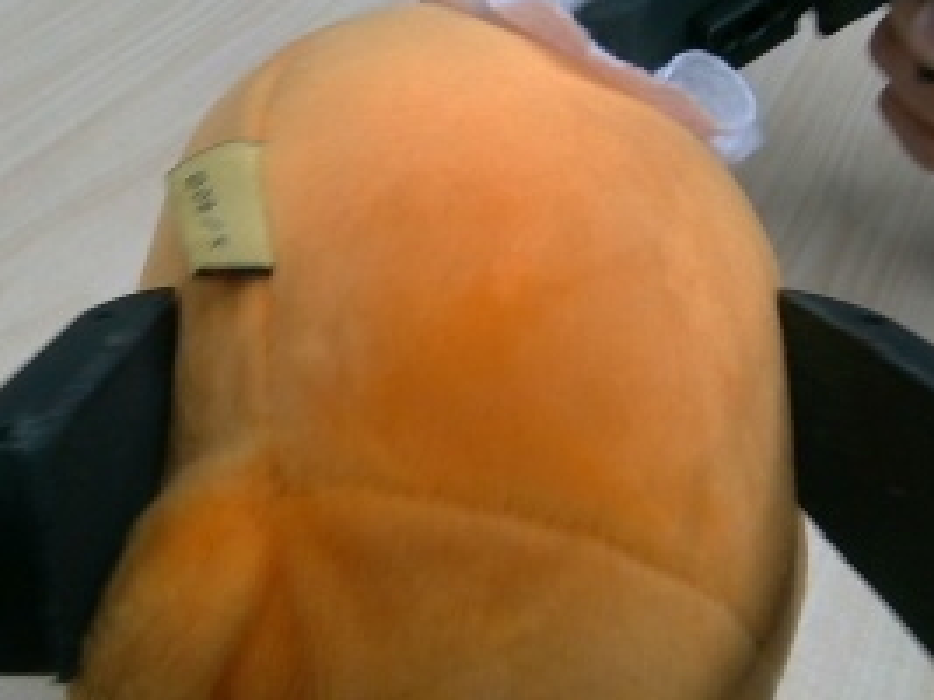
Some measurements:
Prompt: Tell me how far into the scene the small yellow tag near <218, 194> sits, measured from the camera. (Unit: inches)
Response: 3.4 inches

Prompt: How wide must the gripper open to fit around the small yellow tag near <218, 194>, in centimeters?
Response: 1.0 centimeters

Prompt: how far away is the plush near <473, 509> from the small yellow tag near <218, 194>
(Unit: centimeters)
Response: 4.4 centimeters

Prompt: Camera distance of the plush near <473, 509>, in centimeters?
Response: 6.9 centimeters

